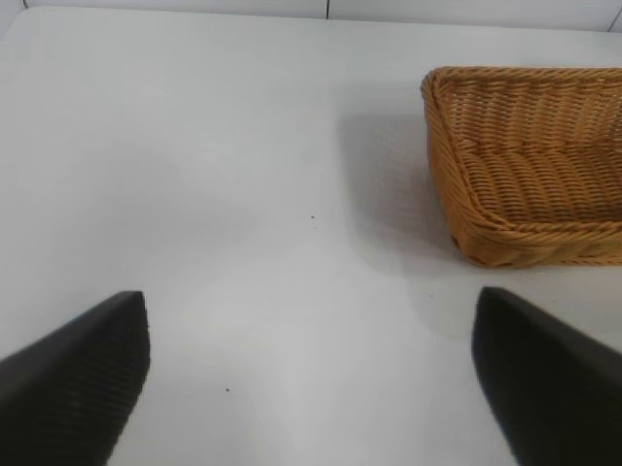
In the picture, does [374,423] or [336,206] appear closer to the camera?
[374,423]

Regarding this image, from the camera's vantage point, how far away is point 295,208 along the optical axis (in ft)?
1.526

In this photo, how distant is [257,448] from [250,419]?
19 millimetres

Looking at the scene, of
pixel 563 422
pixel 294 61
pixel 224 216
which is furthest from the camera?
pixel 294 61

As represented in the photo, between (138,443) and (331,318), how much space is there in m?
0.159

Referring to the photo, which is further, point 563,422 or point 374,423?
point 374,423

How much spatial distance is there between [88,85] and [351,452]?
1.518 feet

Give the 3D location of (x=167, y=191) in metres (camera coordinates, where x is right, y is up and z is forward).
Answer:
(-0.139, 0.026, 0.468)

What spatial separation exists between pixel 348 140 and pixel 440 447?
306 mm

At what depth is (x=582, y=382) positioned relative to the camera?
8.1 centimetres

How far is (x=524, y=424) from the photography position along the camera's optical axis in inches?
3.98

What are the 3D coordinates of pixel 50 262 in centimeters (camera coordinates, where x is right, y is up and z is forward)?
(-21.7, -3.5, 41.2)

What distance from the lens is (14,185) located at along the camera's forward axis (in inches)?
18.11

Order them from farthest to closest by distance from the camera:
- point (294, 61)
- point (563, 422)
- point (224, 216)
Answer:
point (294, 61) > point (224, 216) > point (563, 422)

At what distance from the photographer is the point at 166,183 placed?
475mm

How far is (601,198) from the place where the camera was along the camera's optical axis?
1.551ft

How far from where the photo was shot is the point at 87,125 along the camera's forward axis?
0.515 meters

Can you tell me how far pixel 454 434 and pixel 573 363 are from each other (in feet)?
0.966

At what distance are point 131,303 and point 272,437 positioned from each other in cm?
25.7

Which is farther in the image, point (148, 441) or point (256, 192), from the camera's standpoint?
point (256, 192)

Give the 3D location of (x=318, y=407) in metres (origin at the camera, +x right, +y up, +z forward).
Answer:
(0.001, -0.131, 0.351)

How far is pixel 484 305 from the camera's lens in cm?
11.8

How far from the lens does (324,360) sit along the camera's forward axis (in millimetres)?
373
